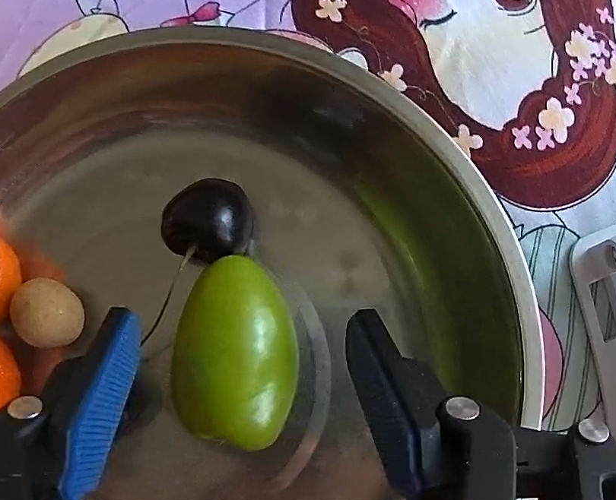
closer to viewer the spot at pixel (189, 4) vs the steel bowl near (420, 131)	the steel bowl near (420, 131)
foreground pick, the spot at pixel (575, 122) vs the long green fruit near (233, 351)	the long green fruit near (233, 351)
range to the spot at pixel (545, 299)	0.155 metres
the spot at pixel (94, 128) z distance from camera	0.159 metres
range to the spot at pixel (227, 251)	0.142 metres
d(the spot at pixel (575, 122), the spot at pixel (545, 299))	0.071 metres
